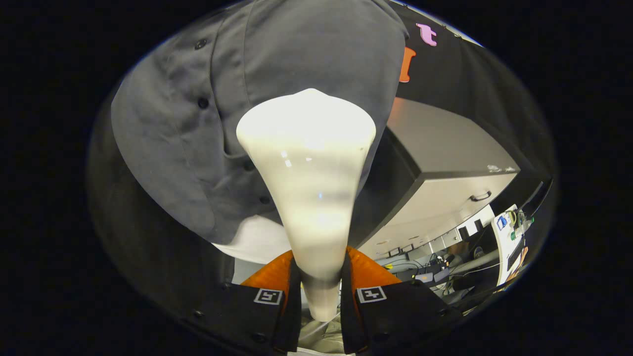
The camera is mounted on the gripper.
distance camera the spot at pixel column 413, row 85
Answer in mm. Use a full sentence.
Seen from the camera, the spot at pixel column 413, row 85 lies at a depth of 734 mm.
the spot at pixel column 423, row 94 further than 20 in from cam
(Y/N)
Y
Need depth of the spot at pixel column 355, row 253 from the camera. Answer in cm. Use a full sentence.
The spot at pixel column 355, row 253 sits 12.6 cm from the camera.
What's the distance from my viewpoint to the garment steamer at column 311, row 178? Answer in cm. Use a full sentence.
The garment steamer at column 311, row 178 appears at a camera distance of 10.4 cm.
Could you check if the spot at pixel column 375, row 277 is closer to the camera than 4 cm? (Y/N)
N
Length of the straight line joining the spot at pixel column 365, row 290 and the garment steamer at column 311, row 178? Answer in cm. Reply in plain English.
Straight-line distance, the spot at pixel column 365, row 290 to the garment steamer at column 311, row 178: 8.9 cm.
